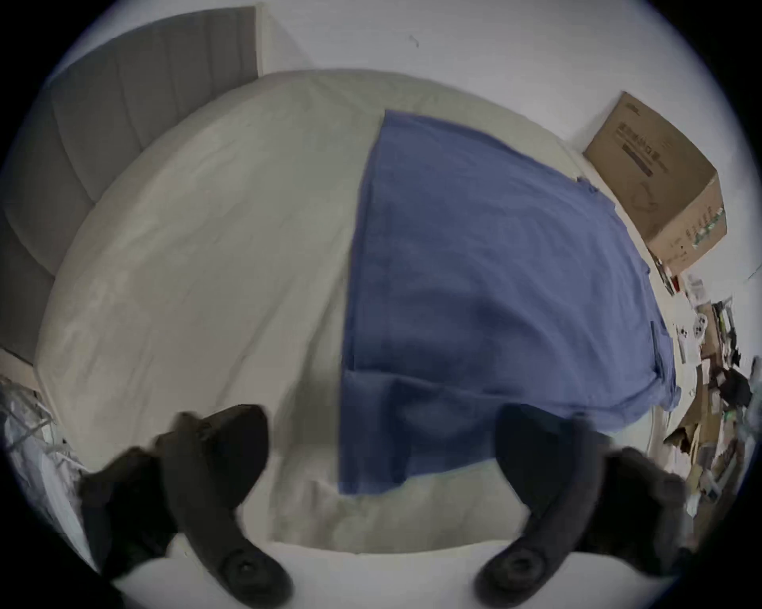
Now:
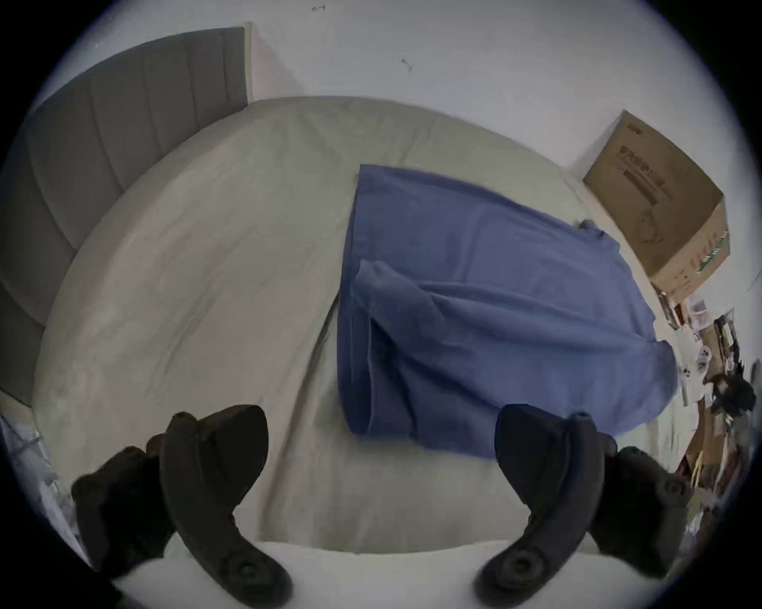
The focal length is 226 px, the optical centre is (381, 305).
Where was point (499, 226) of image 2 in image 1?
[506, 165]
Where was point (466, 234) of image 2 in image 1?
[479, 165]
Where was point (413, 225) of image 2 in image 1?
[435, 153]
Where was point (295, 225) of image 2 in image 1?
[332, 146]
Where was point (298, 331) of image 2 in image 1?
[346, 210]
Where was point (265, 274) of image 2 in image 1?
[310, 175]
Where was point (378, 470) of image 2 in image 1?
[431, 323]
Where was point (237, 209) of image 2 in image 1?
[273, 138]
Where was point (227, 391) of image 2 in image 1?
[273, 258]
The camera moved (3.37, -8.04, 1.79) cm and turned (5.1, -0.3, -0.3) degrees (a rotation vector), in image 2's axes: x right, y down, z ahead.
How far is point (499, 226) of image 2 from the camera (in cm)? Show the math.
Same point in image 1: (506, 165)
Lens distortion: too large to triangulate
Depth by eye: about 26.3 cm
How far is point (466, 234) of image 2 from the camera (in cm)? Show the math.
Same point in image 1: (479, 165)
Lens distortion: too large to triangulate
Depth by eye: about 24.0 cm
